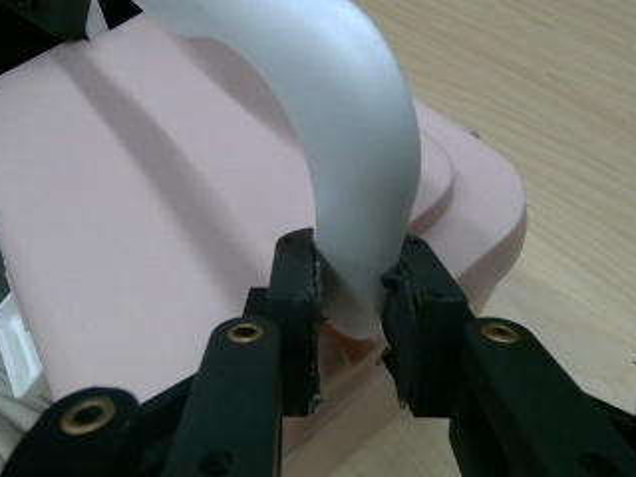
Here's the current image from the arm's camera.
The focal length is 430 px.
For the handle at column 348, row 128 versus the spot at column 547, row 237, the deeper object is the spot at column 547, row 237.
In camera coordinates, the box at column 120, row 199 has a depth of 13.6 cm.
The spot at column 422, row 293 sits 7.6 cm from the camera.
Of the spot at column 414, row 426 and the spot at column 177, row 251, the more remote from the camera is the spot at column 414, row 426.
